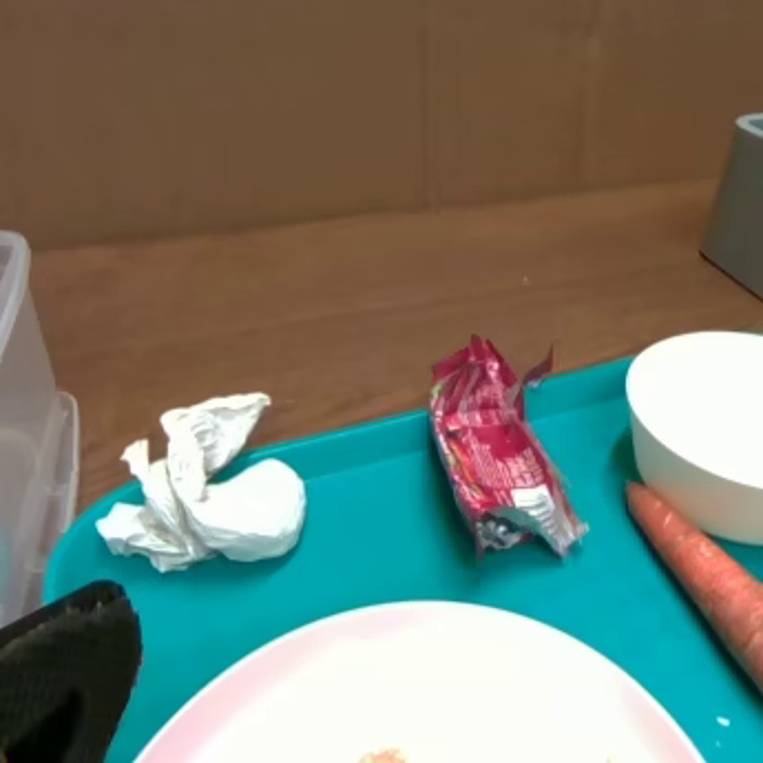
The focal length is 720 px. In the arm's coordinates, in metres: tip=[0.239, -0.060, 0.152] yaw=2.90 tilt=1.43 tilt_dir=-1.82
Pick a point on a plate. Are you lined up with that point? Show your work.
Plate: at (434, 686)
Spot straight below the gripper: below the image
Offset right in the image ≈ -0.010 m
Offset up in the image ≈ 0.084 m
Image right, in the arm's axes = (cos(yaw), sin(yaw)) = (cos(2.90), sin(2.90)) = (-0.971, 0.239)
Image up, in the arm's axes = (-sin(yaw), cos(yaw)) = (-0.239, -0.971)
Move = offset right · image right + offset up · image up = -0.010 · (-0.971, 0.239) + 0.084 · (-0.239, -0.971) = (-0.010, -0.084) m
New position = tip + move = (0.239, -0.060) + (-0.010, -0.084) = (0.229, -0.144) m
Distance to move = √((-0.010)² + (-0.084)²) = 0.085 m
Lined up (within 0.02 m)? 0.085 ≥ 0.02, so no
